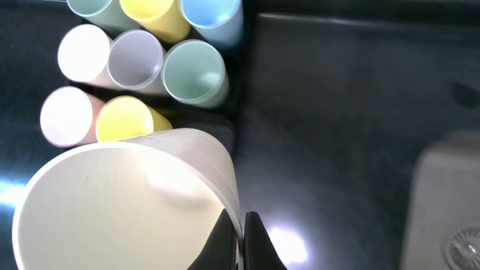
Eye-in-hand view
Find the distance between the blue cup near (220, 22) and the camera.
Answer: approximately 28.0 cm
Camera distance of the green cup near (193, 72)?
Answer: approximately 32.6 cm
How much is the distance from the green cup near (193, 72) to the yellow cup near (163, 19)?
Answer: approximately 7.2 cm
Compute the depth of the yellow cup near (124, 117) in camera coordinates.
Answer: approximately 29.8 cm
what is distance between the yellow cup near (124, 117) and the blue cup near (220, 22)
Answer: approximately 16.1 cm
